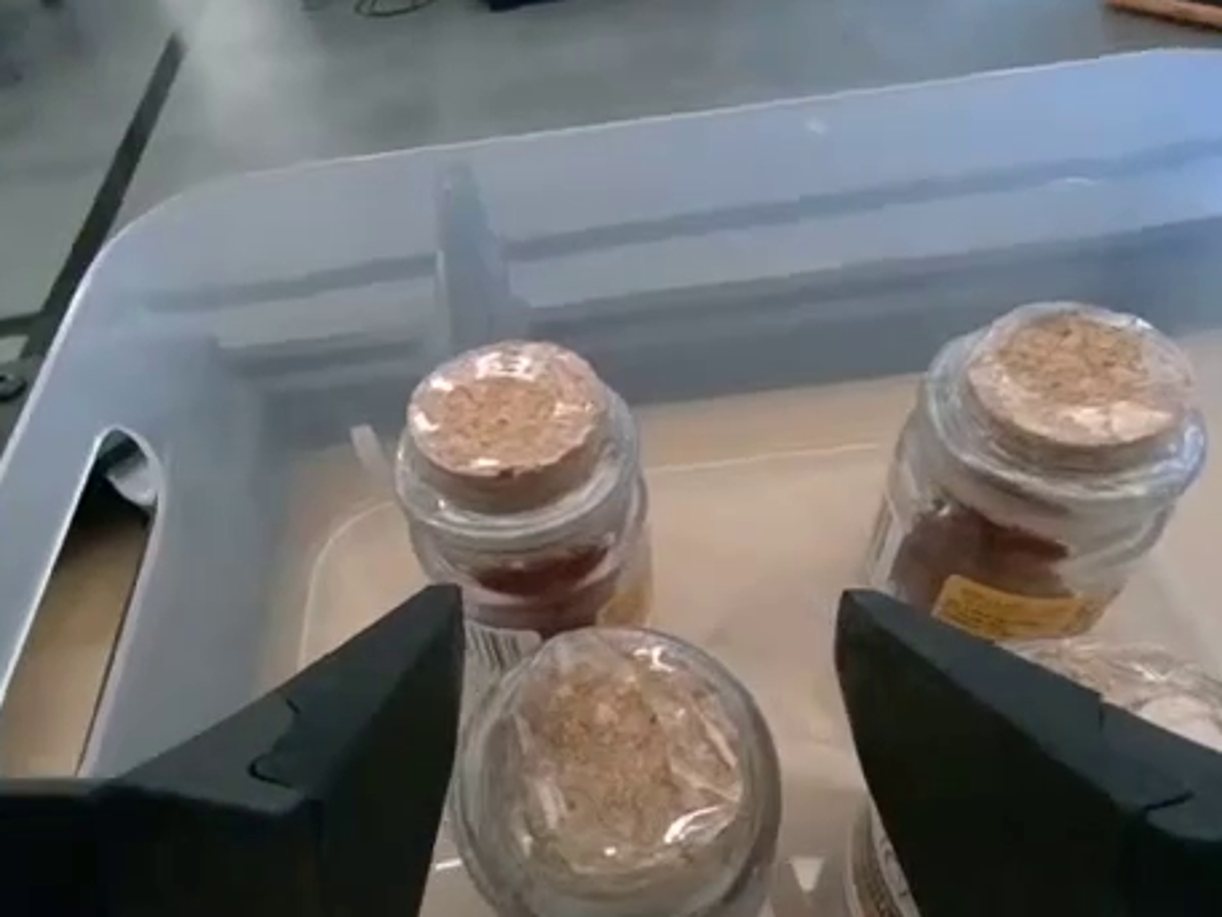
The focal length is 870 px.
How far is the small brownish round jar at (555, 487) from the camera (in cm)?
13.5
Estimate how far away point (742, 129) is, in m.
0.164
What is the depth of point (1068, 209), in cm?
18.9
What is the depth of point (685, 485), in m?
0.201
